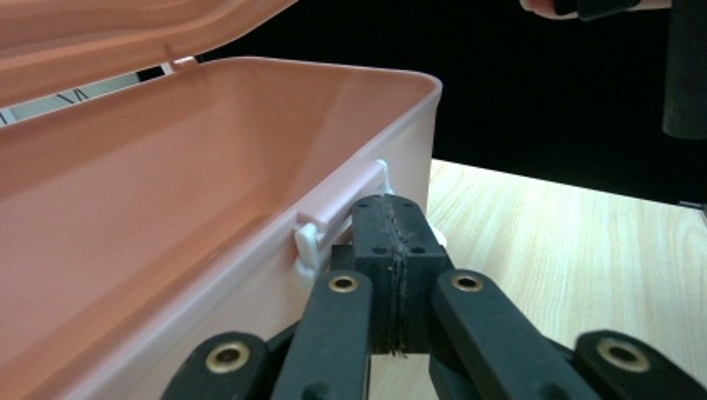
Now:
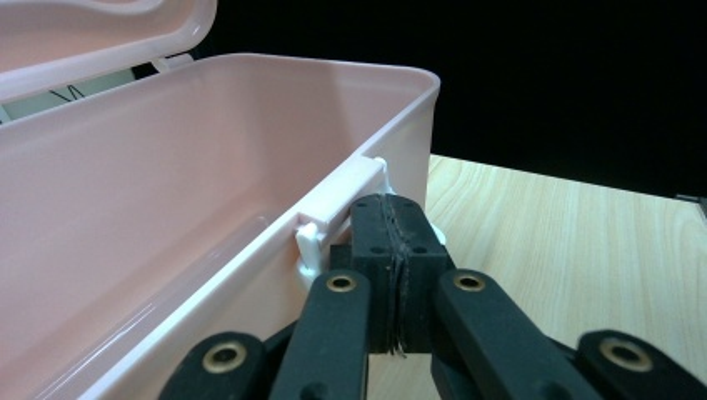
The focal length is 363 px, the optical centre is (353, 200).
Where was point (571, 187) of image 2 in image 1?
[573, 193]
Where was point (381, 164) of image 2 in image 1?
[381, 165]
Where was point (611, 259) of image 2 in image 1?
[613, 264]
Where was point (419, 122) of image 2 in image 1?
[420, 126]
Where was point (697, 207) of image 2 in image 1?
[701, 214]
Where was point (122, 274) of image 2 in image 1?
[123, 274]
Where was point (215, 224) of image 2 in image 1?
[217, 226]
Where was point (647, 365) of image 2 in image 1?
on the gripper
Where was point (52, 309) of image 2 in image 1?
[52, 308]
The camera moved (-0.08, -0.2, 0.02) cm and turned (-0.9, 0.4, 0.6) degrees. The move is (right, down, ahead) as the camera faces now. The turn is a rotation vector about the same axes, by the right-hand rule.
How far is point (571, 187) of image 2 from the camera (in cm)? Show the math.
Match in image 1: (573, 193)
Lens distortion: small
Without the rotation = (573, 193) rotated by (0.9, -0.4, -0.6) degrees = (570, 185)
Disparity in y = 185 - 187 = -2 px, too small to triangulate
Estimated depth ≈ 30.8 cm
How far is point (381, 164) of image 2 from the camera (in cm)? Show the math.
Match in image 1: (381, 165)
Lens distortion: small
Without the rotation = (381, 165) rotated by (0.9, -0.4, -0.6) degrees = (378, 159)
Disparity in y = 159 - 164 = -5 px, too small to triangulate
Estimated depth ≈ 10.3 cm
